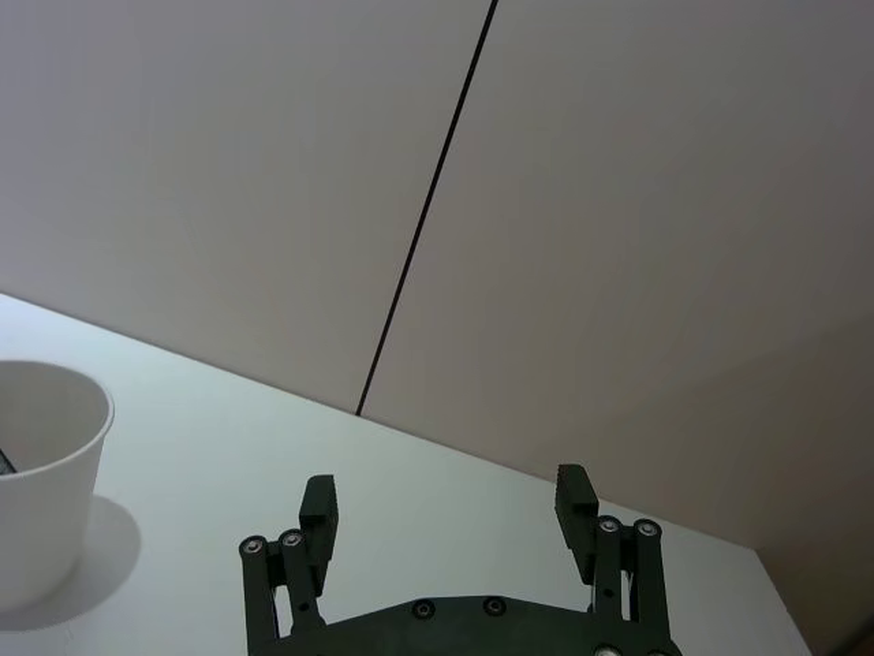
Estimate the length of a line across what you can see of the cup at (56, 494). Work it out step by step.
True size ≈ 12.5 cm
Opposite edges: (56, 365), (56, 586)
Size in pixels = 586 − 365 = 221 px
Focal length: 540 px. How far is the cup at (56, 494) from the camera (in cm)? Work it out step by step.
Distance = focal length × true size ÷ size in pixels = 540 × 12.5 ÷ 221 = 30.5 cm
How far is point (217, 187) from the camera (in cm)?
44.6
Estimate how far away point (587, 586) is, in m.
0.45
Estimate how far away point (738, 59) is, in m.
0.37
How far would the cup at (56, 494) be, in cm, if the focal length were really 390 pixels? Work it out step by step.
Distance = focal length × true size ÷ size in pixels = 390 × 12.5 ÷ 221 = 22.1 cm
